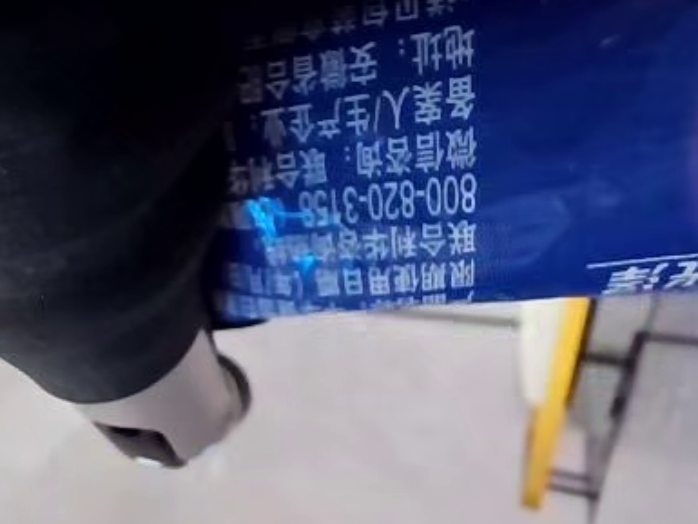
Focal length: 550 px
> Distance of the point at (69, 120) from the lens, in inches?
2.0 in
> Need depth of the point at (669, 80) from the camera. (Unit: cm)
8.2 cm
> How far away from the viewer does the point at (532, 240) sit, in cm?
9.0 cm
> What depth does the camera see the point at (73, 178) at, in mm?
54 mm
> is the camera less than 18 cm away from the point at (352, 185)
yes
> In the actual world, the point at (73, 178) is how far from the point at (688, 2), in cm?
8.0 cm
